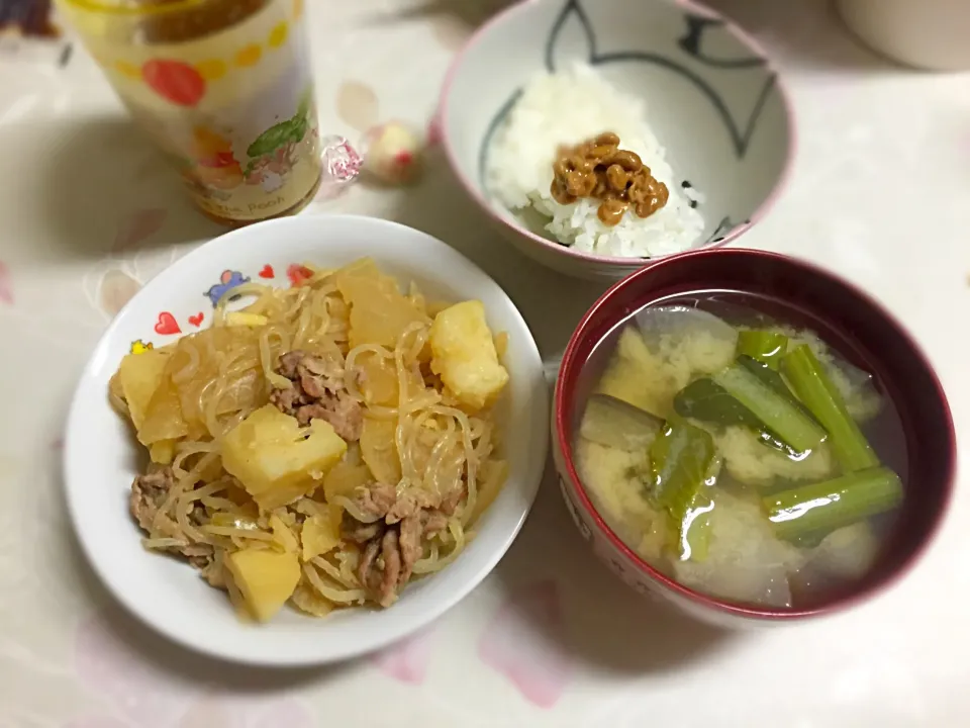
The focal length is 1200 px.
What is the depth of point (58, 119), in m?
0.469
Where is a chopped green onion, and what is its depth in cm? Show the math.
Position in the image: (833, 503)
Endpoints: (769, 519), (901, 484)
Size in the image = √((901 - 769)² + (519 - 484)²) = 137 px
Real size ≈ 4.1 cm
Distance = focal length × real size / size in the image = 1200 × 4.1 / 137 = 35.9 cm
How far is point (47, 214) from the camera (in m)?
0.449
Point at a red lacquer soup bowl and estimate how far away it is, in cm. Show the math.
Position in the image: (849, 340)
Endpoints: (570, 346), (952, 473)
Size in the image = √((952 - 570)² + (473 - 346)²) = 403 px
Real size ≈ 12.2 cm
Distance = focal length × real size / size in the image = 1200 × 12.2 / 403 = 36.3 cm
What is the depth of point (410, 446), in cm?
37.7
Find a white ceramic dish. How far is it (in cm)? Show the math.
Position in the image: (116, 446)
Endpoints: (108, 583), (492, 280)
Size in the image = √((492 - 108)² + (583 - 280)²) = 489 px
Real size ≈ 15.0 cm
Distance = focal length × real size / size in the image = 1200 × 15.0 / 489 = 36.8 cm
